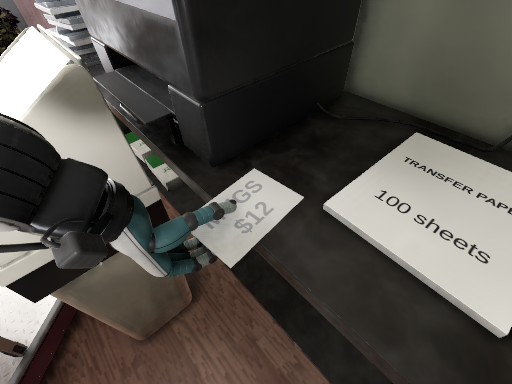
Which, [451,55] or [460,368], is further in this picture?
[451,55]

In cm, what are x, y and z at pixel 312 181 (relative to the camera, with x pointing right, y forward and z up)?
(8.9, 39.8, 1.6)

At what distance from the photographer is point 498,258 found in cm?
28.7

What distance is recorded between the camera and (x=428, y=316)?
25.8cm

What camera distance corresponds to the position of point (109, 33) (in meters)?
0.468

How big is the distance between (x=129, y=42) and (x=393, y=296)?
52.5cm

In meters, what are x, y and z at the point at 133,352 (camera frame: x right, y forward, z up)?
(-0.430, 0.889, -0.563)

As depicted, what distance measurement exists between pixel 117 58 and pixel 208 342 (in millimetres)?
911

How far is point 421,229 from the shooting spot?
316 mm

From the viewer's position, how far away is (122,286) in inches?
25.93

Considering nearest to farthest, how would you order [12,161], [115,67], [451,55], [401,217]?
1. [12,161]
2. [401,217]
3. [451,55]
4. [115,67]

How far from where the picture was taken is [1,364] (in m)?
0.747

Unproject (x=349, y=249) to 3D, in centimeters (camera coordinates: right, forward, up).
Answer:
(11.6, 31.3, -7.1)

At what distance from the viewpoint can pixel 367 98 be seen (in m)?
0.579

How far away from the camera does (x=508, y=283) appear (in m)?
0.267

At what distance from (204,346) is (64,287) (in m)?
0.547

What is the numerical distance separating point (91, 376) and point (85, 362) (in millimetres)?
55

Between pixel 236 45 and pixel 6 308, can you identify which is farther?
pixel 6 308

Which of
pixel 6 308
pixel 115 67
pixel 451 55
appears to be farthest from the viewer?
pixel 6 308

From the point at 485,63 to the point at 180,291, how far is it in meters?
0.966

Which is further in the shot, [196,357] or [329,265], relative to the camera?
[196,357]

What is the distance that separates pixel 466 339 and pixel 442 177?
0.741ft

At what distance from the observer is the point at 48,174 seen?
192mm
